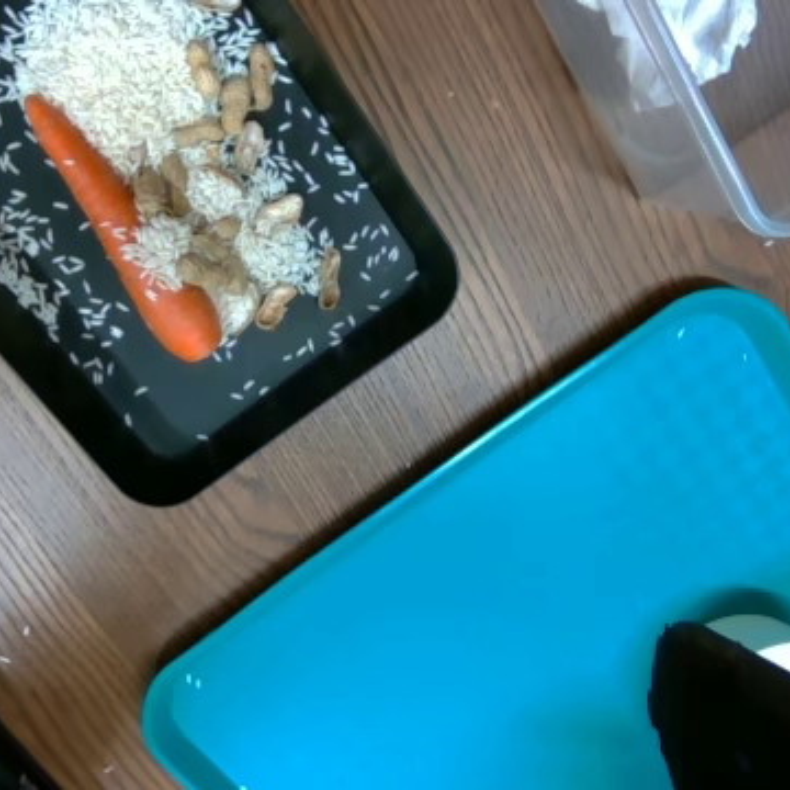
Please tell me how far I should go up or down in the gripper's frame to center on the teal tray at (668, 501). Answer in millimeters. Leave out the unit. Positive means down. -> 156
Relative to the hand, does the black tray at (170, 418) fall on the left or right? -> left
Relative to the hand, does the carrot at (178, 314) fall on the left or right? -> left
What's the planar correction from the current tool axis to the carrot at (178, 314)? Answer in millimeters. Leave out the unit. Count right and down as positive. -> -62, 37
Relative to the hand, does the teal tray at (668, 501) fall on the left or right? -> right
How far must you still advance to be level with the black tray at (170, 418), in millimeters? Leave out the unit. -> 250
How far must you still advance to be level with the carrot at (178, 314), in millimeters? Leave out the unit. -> 236
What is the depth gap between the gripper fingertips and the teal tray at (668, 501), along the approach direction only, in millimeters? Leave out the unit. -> 262
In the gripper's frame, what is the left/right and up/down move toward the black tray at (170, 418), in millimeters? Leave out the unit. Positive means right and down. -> -74, 97
